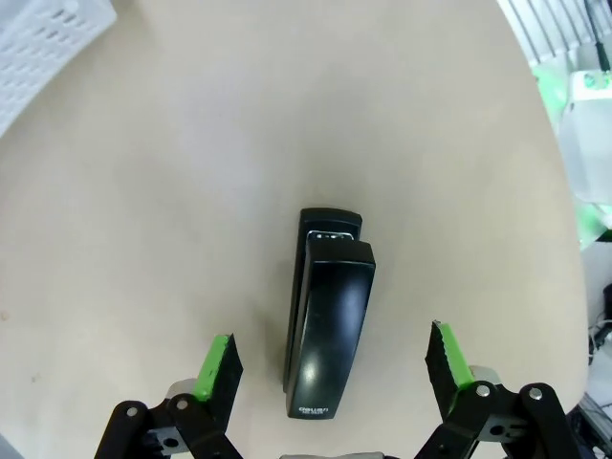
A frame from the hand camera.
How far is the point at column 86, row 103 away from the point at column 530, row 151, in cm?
26.7
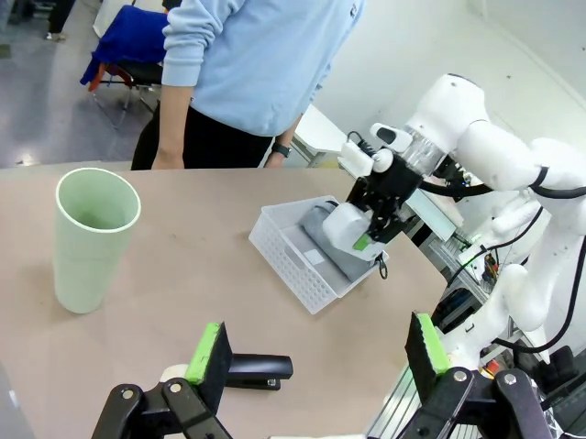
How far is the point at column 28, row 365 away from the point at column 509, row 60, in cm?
347.9
